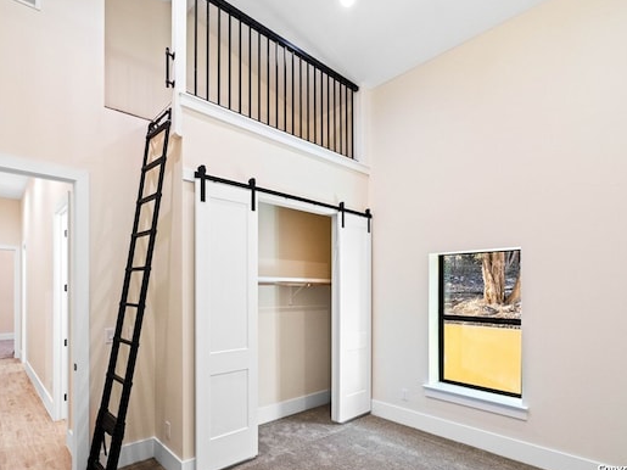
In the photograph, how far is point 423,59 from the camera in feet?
13.7

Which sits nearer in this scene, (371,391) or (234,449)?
(234,449)

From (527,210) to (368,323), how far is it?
191 cm

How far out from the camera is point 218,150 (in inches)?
128

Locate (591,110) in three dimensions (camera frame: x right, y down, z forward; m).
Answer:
(2.06, -0.93, 3.19)

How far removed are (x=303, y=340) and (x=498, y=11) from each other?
3679 millimetres

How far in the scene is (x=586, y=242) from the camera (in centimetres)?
317

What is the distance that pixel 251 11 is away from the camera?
4150 millimetres

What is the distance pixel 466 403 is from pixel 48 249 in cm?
471

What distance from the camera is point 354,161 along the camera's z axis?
176 inches

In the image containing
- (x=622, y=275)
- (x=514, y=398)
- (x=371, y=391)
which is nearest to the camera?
(x=622, y=275)

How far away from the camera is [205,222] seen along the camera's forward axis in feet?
10.0

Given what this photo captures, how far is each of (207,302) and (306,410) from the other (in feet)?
7.12

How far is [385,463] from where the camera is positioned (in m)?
3.30

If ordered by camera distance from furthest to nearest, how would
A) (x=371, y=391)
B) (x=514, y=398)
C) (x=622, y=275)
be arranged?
1. (x=371, y=391)
2. (x=514, y=398)
3. (x=622, y=275)

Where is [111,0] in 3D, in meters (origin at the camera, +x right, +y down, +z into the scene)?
(-1.94, -2.25, 3.79)

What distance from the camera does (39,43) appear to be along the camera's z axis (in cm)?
279

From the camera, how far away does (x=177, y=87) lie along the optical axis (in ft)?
9.71

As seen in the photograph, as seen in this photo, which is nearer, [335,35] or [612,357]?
[612,357]

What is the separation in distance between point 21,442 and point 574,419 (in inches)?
182

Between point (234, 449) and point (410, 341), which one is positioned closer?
point (234, 449)

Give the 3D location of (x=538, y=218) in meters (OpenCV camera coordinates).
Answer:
(1.79, -0.13, 3.40)

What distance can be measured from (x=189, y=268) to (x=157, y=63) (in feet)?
7.66
